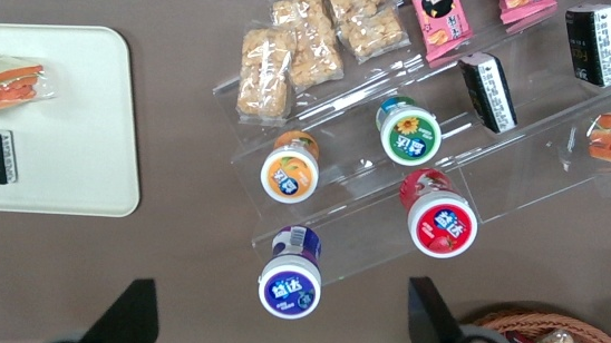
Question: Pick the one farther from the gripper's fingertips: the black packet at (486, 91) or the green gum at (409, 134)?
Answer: The black packet

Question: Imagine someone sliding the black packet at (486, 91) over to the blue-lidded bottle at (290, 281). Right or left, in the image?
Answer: Left

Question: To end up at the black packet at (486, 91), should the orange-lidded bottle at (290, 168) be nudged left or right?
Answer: Right

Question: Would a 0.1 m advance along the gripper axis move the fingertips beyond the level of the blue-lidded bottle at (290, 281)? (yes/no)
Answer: No

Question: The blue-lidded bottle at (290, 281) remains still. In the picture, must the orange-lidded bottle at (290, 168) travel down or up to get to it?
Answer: Down

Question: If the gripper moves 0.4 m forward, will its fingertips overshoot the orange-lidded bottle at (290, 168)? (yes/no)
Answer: Yes

